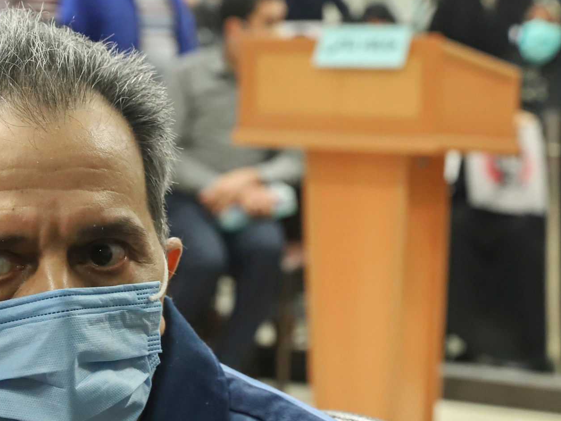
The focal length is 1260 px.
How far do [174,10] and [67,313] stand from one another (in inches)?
181

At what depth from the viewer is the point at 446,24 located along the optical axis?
17.4ft

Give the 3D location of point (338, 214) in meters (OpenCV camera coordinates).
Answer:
(0.15, 0.01, 3.17)

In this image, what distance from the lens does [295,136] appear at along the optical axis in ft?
10.4

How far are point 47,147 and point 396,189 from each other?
2068 mm

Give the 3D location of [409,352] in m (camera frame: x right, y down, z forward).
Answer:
(0.33, 0.36, 3.24)

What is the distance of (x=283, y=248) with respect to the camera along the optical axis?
184 inches

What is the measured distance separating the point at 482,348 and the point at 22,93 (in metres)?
4.56

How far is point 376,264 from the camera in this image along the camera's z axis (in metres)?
3.12

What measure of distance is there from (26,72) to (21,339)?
233mm

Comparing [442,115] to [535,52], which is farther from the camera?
[535,52]

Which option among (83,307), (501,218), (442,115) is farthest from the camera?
(501,218)

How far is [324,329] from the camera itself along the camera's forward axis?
126 inches

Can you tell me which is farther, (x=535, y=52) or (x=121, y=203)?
(x=535, y=52)

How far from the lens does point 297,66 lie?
3.16 meters

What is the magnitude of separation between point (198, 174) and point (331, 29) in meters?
1.55

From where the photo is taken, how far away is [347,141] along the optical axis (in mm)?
3076

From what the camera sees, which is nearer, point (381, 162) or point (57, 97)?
point (57, 97)

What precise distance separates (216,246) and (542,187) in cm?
152

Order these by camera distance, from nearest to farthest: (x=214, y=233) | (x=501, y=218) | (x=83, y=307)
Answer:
1. (x=83, y=307)
2. (x=214, y=233)
3. (x=501, y=218)

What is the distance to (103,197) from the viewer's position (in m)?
1.10

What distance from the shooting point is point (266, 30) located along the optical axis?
488 centimetres

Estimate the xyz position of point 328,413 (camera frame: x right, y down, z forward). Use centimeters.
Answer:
(5, 20, 127)
